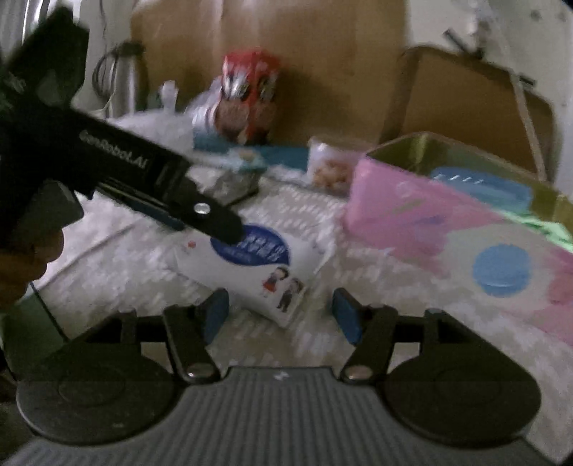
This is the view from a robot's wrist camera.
Depth check: is pixel [86, 213] in front of pixel [132, 303] from the camera's point of view?
no
Quick sanity check: pixel [492, 270] more than 10 centimeters out from the camera?
yes
Along the viewing direction, how far away is pixel [266, 435] (cm)?
Pixel [266, 435] is at a depth of 3.8 centimeters.
how far pixel [132, 303] from pixel [492, 270]
[cm]
The vector from pixel [132, 303] to pixel [492, 270] has a length of 24.9 centimeters.
how far behind pixel [92, 334], depth-wise, is pixel [232, 260] (cm)?
The range offset of pixel [232, 260] beyond pixel [92, 334] is 10.9 centimeters.
In this picture, how far from the camera is pixel [457, 284] (cm)?
From where the picture was taken, pixel [457, 284] is about 17.2 centimeters away.
